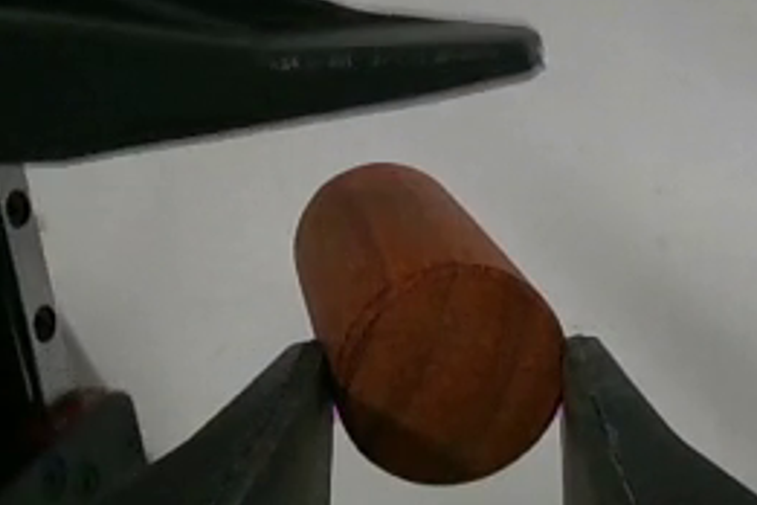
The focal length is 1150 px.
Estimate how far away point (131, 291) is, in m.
0.67
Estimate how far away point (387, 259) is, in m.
0.14
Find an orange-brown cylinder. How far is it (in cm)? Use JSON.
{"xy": [442, 346], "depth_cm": 13.8}
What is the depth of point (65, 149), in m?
0.13
